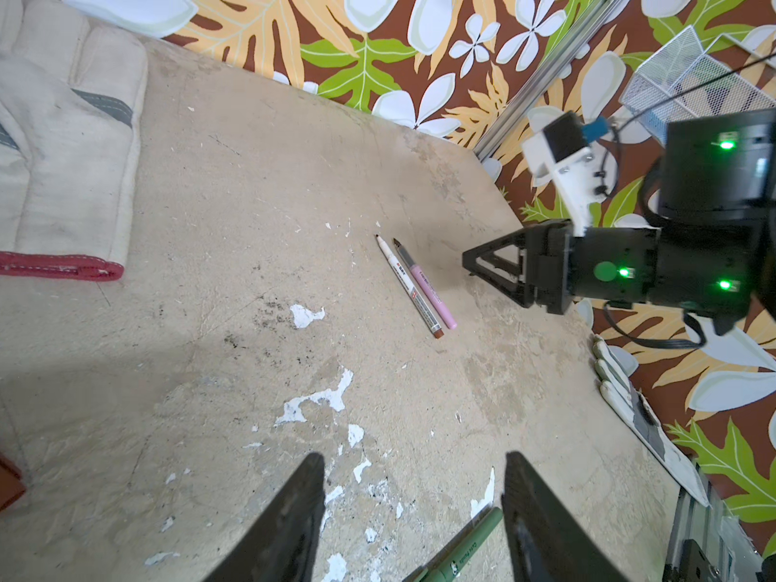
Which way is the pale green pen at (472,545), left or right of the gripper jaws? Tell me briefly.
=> Right!
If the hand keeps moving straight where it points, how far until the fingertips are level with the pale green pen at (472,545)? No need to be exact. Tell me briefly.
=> Estimated 7 centimetres.
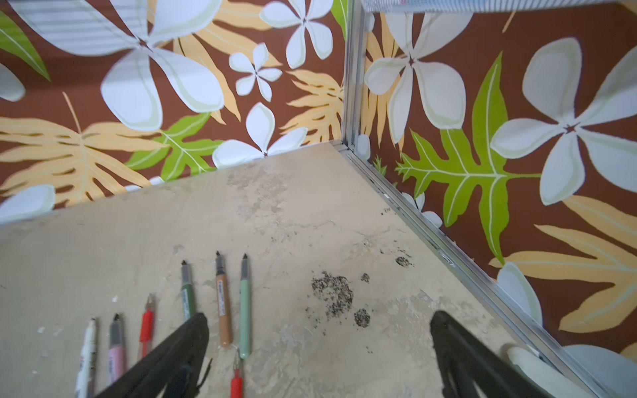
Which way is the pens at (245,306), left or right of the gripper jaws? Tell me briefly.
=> Left!
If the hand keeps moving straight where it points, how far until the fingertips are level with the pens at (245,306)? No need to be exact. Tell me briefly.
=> Estimated 12 centimetres.
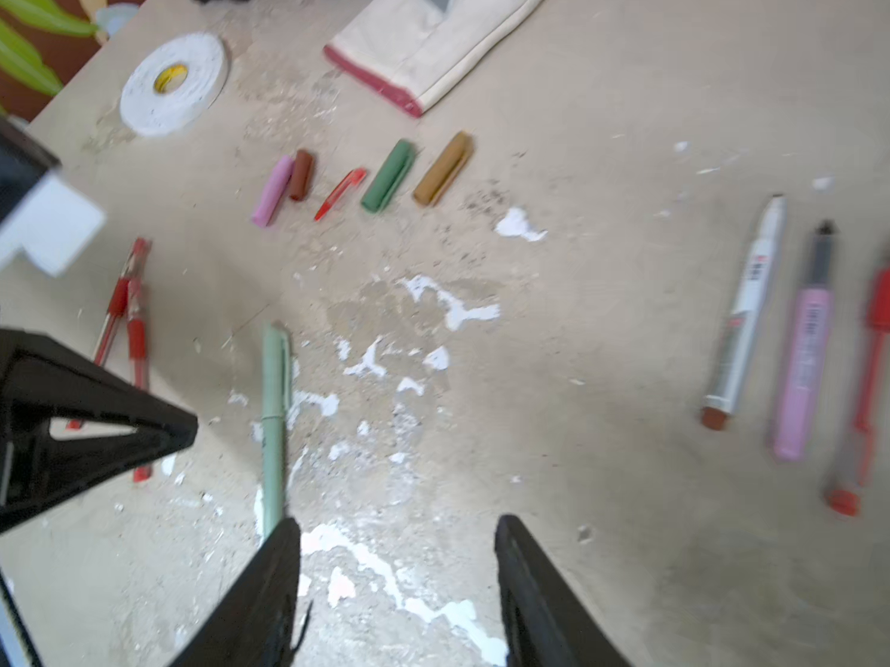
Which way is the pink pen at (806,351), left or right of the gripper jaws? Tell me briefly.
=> Right!
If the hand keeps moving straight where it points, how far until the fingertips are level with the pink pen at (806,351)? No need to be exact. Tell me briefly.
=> Estimated 10 centimetres.
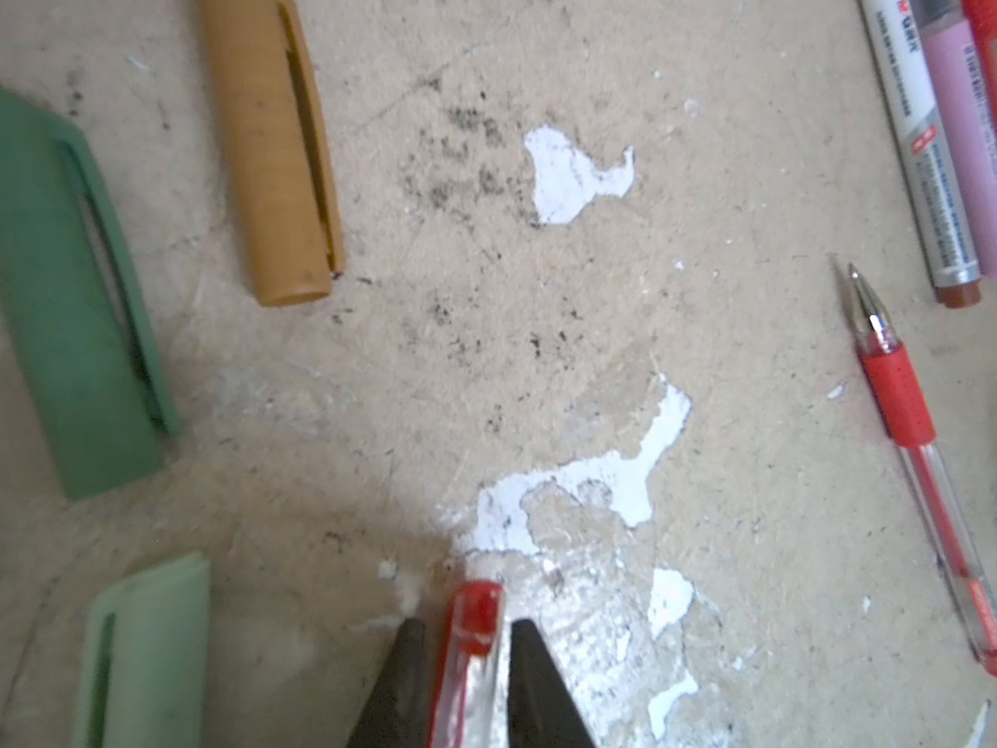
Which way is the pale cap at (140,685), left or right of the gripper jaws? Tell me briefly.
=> Left!
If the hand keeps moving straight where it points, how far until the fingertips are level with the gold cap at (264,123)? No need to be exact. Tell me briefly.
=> Estimated 3 centimetres.
